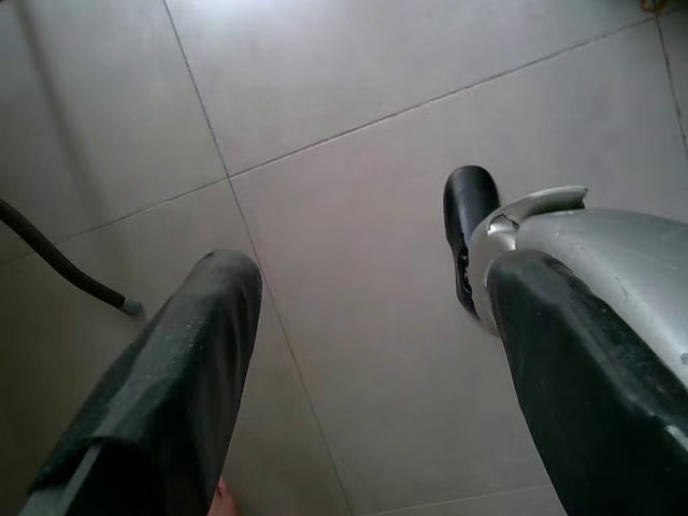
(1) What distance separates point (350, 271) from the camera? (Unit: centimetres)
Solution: The camera is 63.4 centimetres from point (350, 271).
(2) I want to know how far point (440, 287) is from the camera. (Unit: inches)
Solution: Maybe 24.3 inches.
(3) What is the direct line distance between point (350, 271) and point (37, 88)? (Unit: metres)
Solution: Around 0.543 metres.
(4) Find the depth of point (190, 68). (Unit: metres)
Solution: It's roughly 0.617 metres from the lens.
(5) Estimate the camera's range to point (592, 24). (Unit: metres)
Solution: The depth is 0.537 metres.
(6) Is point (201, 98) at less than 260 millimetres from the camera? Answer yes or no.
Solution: No
